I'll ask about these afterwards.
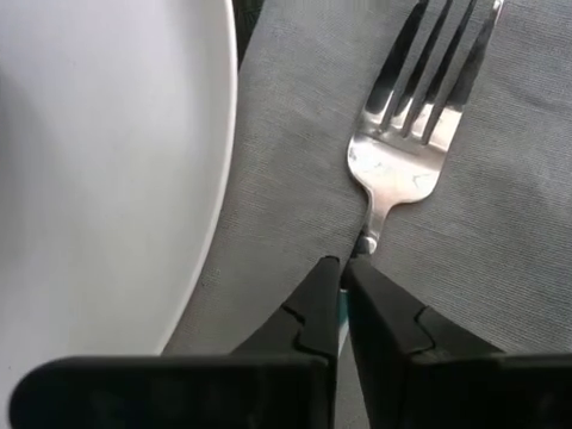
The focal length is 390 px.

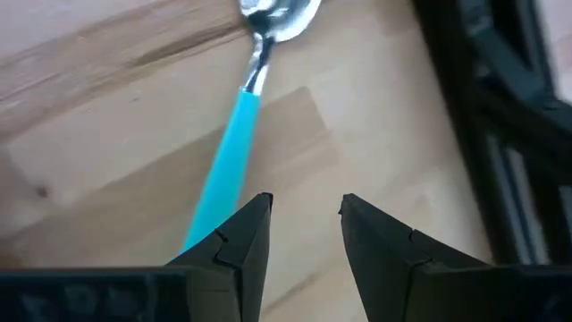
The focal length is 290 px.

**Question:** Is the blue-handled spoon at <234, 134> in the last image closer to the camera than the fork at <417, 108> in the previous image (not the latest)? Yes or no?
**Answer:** no

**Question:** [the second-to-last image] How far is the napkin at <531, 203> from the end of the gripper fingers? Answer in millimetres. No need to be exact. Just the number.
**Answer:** 58

